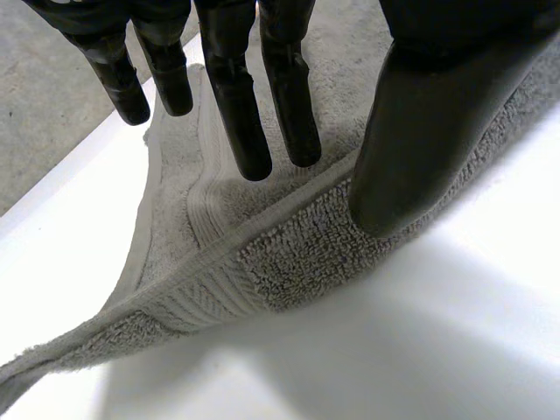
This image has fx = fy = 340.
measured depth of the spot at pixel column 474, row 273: 0.138 metres
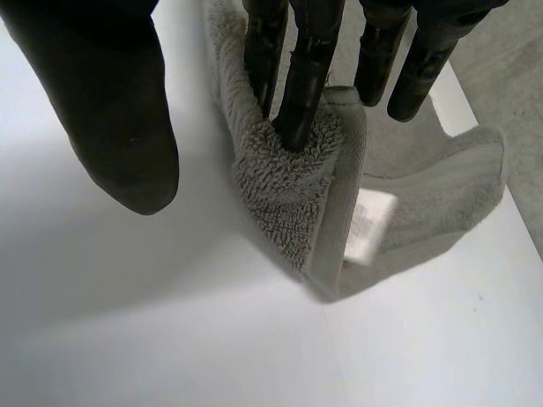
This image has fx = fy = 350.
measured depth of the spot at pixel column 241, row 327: 0.174 metres
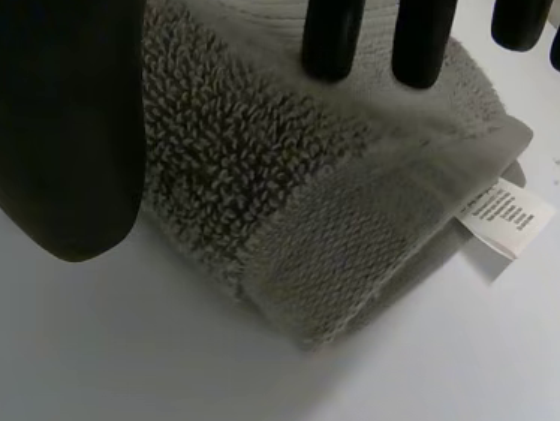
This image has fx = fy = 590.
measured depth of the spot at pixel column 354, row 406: 0.218 metres
